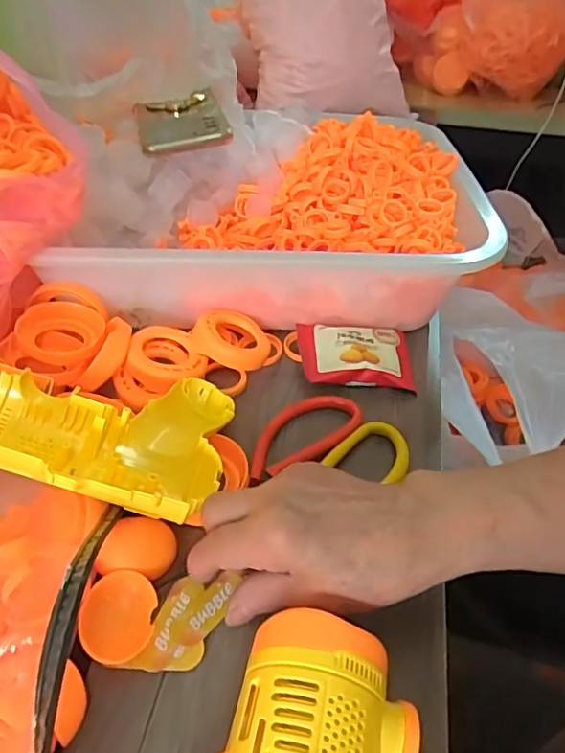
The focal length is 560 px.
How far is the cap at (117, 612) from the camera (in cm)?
27.4
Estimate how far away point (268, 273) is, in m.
0.432
